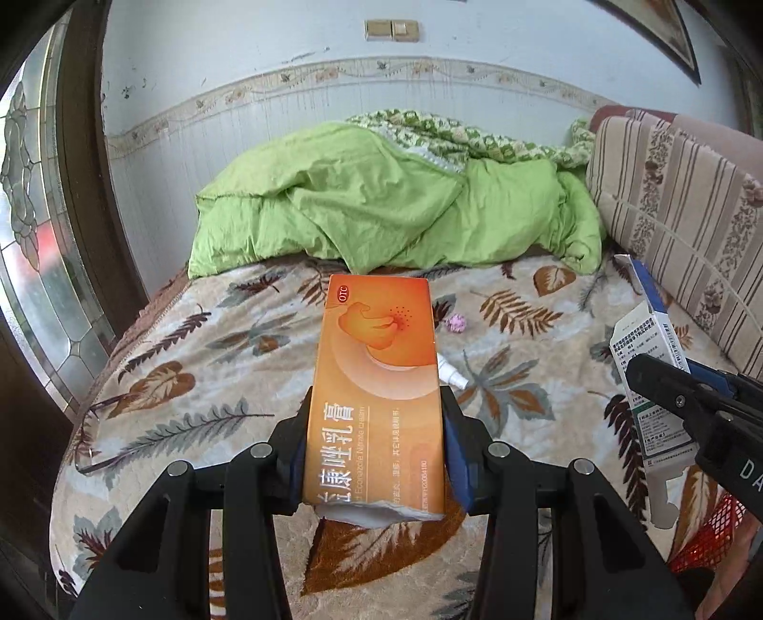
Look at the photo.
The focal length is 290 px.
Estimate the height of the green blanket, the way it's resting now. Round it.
33 centimetres.
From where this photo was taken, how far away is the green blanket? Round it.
57 centimetres.
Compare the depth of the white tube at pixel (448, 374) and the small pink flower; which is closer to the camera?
The white tube.
